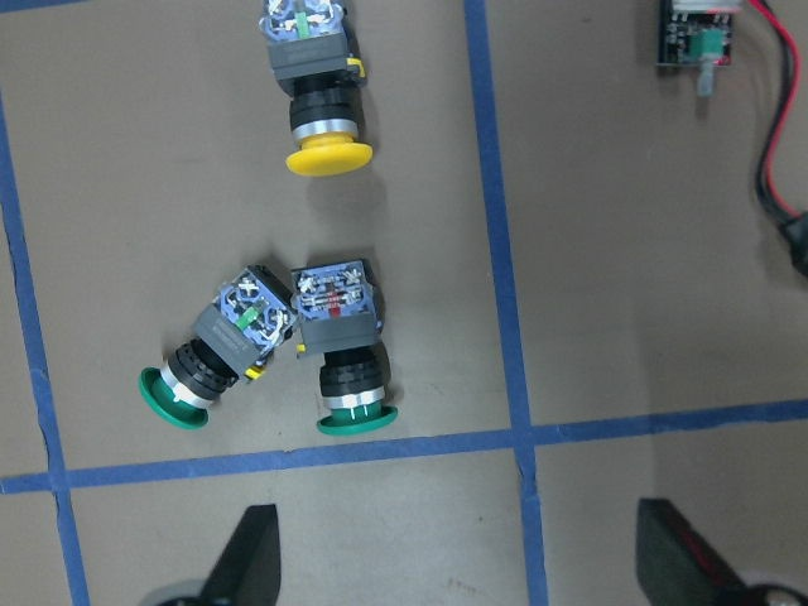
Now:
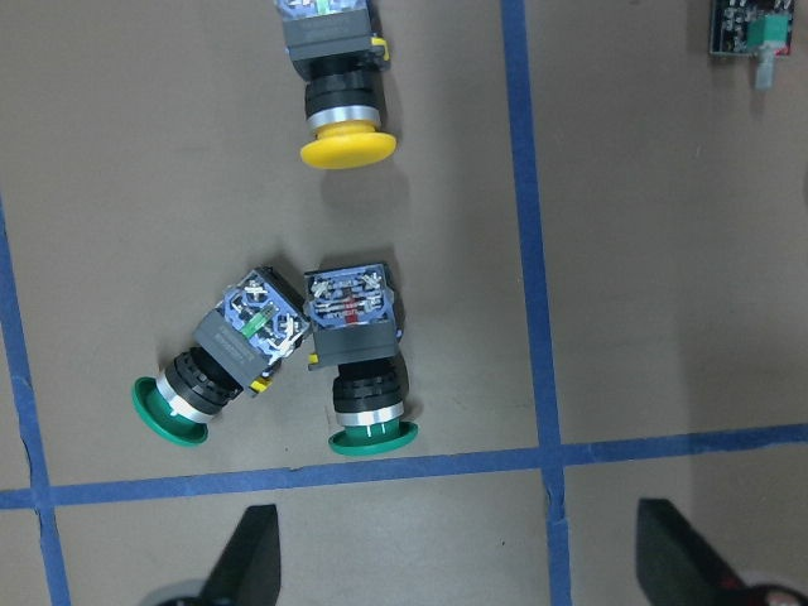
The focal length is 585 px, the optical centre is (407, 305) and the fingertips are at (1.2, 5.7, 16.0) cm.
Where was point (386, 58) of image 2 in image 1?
[363, 75]
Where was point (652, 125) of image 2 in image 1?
[605, 131]
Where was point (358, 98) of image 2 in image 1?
[336, 112]
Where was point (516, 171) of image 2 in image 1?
[484, 174]
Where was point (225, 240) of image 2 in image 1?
[221, 242]
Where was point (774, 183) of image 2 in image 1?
[720, 183]
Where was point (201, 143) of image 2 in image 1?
[198, 154]
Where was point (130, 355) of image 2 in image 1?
[137, 347]
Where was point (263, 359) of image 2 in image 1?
[255, 348]
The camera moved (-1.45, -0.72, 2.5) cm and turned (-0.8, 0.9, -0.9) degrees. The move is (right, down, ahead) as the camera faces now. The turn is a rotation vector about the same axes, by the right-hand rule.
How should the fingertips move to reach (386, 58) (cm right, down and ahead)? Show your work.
Same point in image 1: (363, 75)
Lens distortion: small
With the camera's turn undone = (363, 75) rotated by (0.8, -0.9, 0.9) degrees = (357, 64)
Parallax in x = 357 - 386 = -29 px
Pixels from centre = 357 - 407 = -50 px
Depth = (focal length * move right - pixels from centre * move ahead) / parallax = (585 * (-1.45) - (-50) * 2.5) / (-29) = (-848.25 - (-125)) / (-29) = -723.25 / (-29) = 24.9 cm
Right of the camera = (x - centre x) * depth / focal length = (386 - 407) * 24.9 / 585 = -0.9 cm
Down from the camera = (y - centre y) * depth / focal length = (58 - 305) * 24.9 / 585 = -10.5 cm
Offset = (right, down, depth) - fingertips = (-0.9, -10.5, 24.9) - (1.2, 5.7, 16.0) = (-2.1, -16.2, 8.9) cm
Between the fingers? no
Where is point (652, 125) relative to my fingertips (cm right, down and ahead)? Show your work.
Same point in image 1: (605, 131)
Lens distortion: small
With the camera's turn undone = (605, 131) rotated by (0.8, -0.9, 0.9) degrees = (598, 126)
Parallax in x = 598 - 652 = -54 px
Pixels from centre = 598 - 407 = 191 px
Depth = (focal length * move right - pixels from centre * move ahead) / parallax = (585 * (-1.45) - 191 * 2.5) / (-54) = (-848.25 - 477.5) / (-54) = -1325.75 / (-54) = 24.6 cm
Right of the camera = (x - centre x) * depth / focal length = (652 - 407) * 24.6 / 585 = 10.3 cm
Down from the camera = (y - centre y) * depth / focal length = (125 - 305) * 24.6 / 585 = -7.6 cm
Offset = (right, down, depth) - fingertips = (10.3, -7.6, 24.6) - (1.2, 5.7, 16.0) = (9.1, -13.3, 8.6) cm
Between the fingers? no
